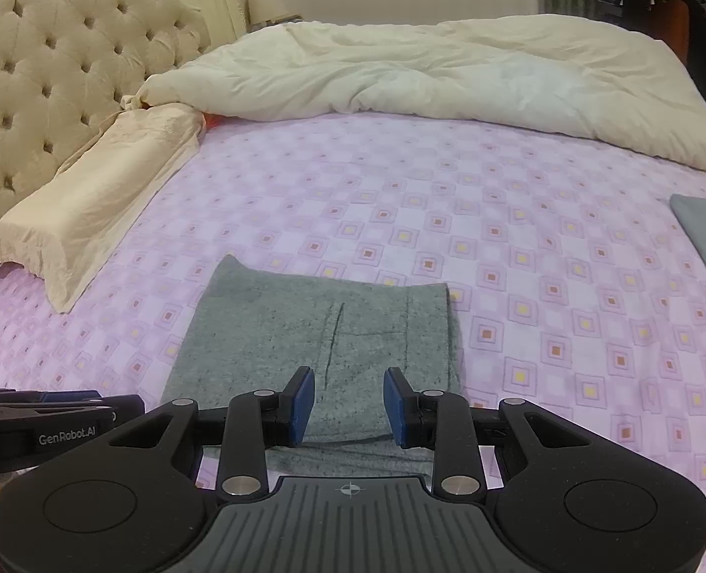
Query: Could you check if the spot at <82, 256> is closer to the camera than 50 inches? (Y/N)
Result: Y
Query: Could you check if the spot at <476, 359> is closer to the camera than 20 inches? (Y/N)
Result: Y
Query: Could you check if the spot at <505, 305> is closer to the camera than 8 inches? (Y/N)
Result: N
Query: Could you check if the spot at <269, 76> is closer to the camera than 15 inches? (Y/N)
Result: N
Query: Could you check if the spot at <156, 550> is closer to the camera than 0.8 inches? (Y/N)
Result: N
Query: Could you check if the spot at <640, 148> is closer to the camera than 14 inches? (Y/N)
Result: N
